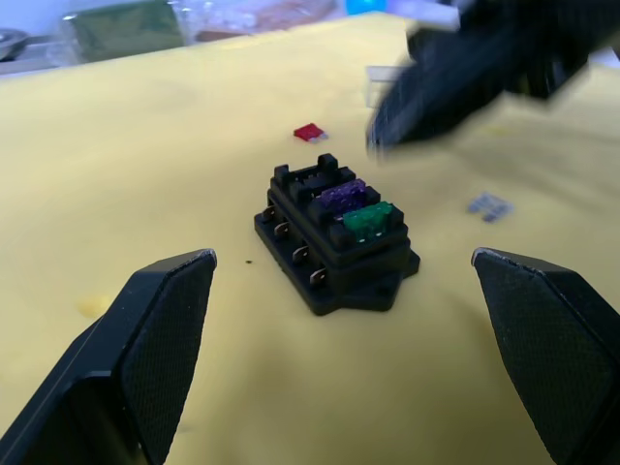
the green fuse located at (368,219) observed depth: 0.148 m.
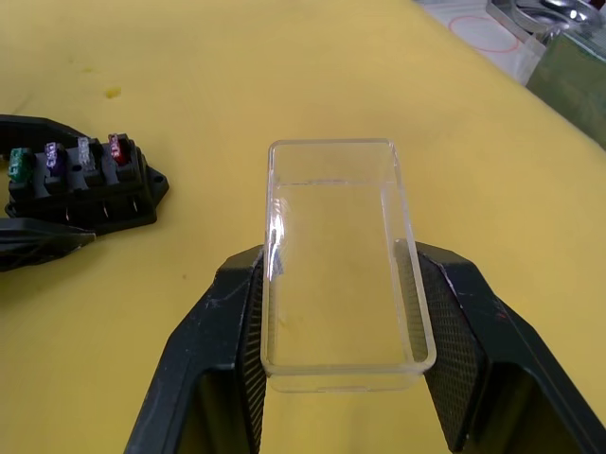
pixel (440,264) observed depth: 0.076 m.
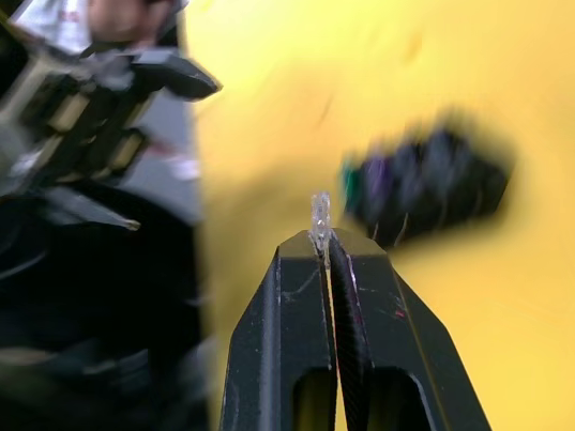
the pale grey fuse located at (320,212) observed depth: 0.101 m.
